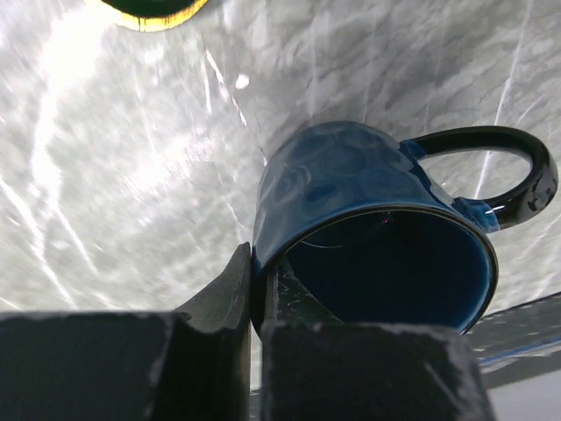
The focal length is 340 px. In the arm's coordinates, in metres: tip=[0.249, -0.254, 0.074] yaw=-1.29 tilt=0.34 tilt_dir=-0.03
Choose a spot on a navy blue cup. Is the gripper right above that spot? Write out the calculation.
Navy blue cup: at (390, 250)
Spot straight below the gripper: (258, 184)
Offset right in the picture ≈ 0.068 m
Offset up in the picture ≈ -0.018 m
Picture right, in the arm's axes = (cos(yaw), sin(yaw)) = (cos(-1.29), sin(-1.29)) = (0.277, -0.961)
Picture up, in the arm's axes = (-sin(yaw), cos(yaw)) = (0.961, 0.277)
Move = offset right · picture right + offset up · picture up = 0.068 · (0.277, -0.961) + (-0.018) · (0.961, 0.277) = (0.002, -0.070) m
New position = tip + move = (0.249, -0.254) + (0.002, -0.070) = (0.251, -0.324) m
Distance to move = √(0.002² + (-0.070)²) = 0.070 m
Lined up (within 0.02 m)? 0.070 ≥ 0.02, so no
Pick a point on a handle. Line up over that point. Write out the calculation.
Handle: at (509, 210)
Spot straight below the gripper: (258, 184)
Offset right in the picture ≈ 0.078 m
Offset up in the picture ≈ 0.037 m (measured in the arm's xy plane; from this camera angle, the point appears below the landing spot)
Picture right, in the arm's axes = (cos(yaw), sin(yaw)) = (cos(-1.29), sin(-1.29)) = (0.277, -0.961)
Picture up, in the arm's axes = (-sin(yaw), cos(yaw)) = (0.961, 0.277)
Move = offset right · picture right + offset up · picture up = 0.078 · (0.277, -0.961) + 0.037 · (0.961, 0.277) = (0.057, -0.065) m
New position = tip + move = (0.249, -0.254) + (0.057, -0.065) = (0.306, -0.319) m
Distance to move = √(0.057² + (-0.065)²) = 0.086 m
Already lined up (within 0.02 m)? 0.086 ≥ 0.02, so no
